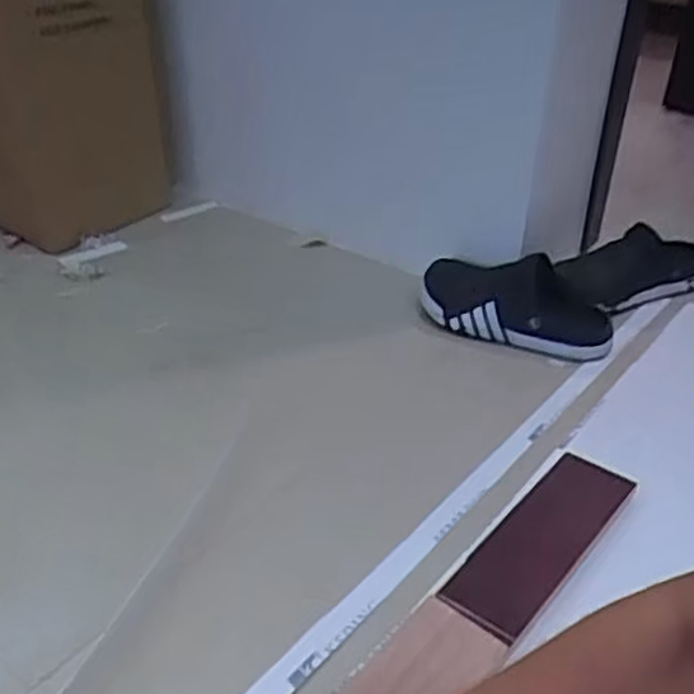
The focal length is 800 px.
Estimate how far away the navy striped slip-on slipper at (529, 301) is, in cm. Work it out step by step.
Opposite edges: (422, 275), (612, 321)
Physical size across the line of sight ≈ 26.9 cm
Size in pixels = sqrt((612 - 422)^2 + (321 - 275)^2) = 195 px
Depth = focal length * physical size / size in pixels = 800 * 26.9 / 195 = 110.4 cm
